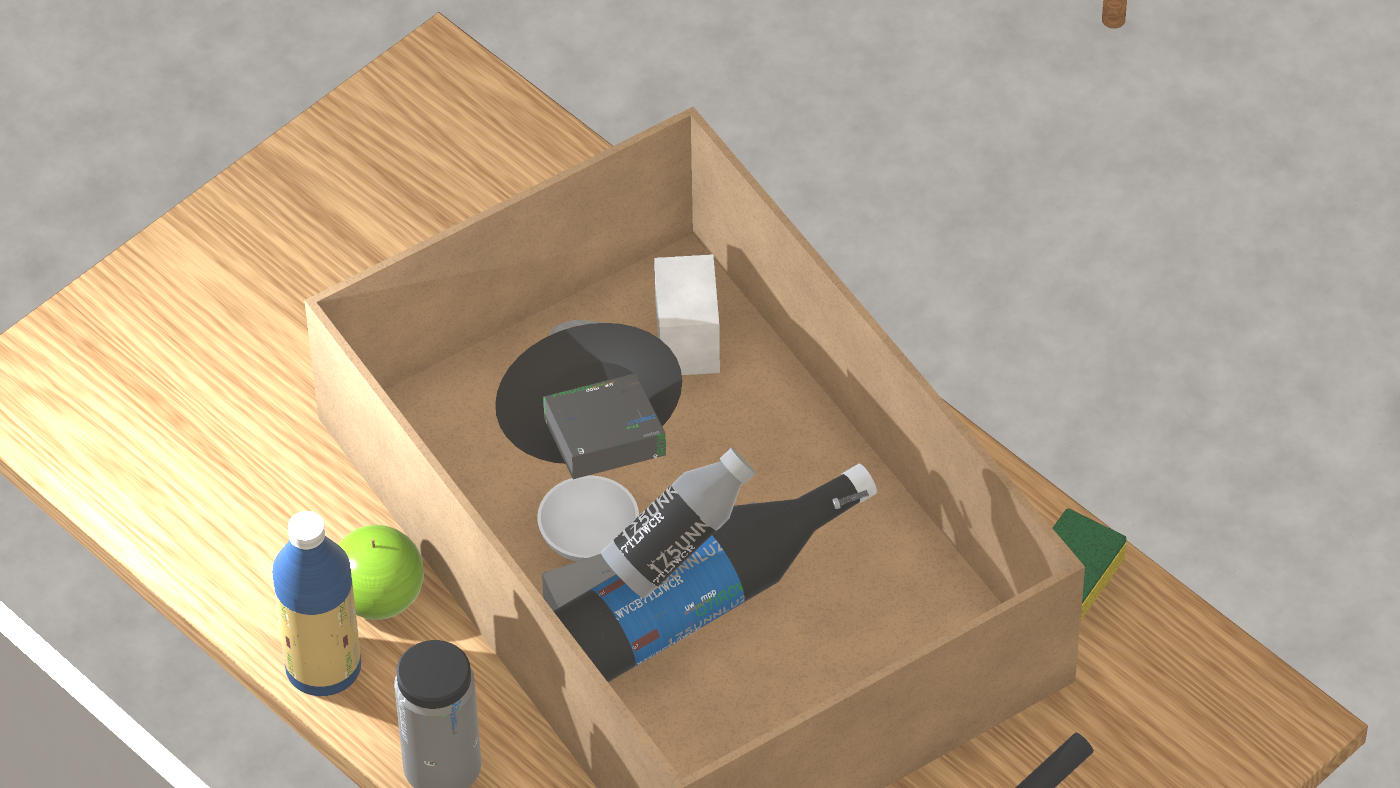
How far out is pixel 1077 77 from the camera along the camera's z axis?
5942 mm

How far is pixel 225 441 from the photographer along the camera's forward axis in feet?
14.745

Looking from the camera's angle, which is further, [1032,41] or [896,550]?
[1032,41]

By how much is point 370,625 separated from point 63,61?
177.0cm

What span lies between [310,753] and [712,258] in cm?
108.6

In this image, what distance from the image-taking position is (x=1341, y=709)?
14.138 ft

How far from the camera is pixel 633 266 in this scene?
15.111 ft

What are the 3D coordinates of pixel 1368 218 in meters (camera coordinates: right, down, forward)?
(0.768, -0.202, 5.808)

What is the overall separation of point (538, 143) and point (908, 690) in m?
0.782

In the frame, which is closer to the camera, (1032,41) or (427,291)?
(427,291)

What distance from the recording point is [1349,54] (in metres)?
5.959

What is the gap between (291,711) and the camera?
4.321 metres

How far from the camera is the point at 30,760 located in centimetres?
434.1

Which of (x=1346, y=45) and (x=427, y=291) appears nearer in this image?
(x=427, y=291)

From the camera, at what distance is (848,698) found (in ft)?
13.518

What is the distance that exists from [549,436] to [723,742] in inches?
12.35

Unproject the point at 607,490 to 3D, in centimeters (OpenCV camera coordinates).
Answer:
(-8.1, 8.4, 442.8)
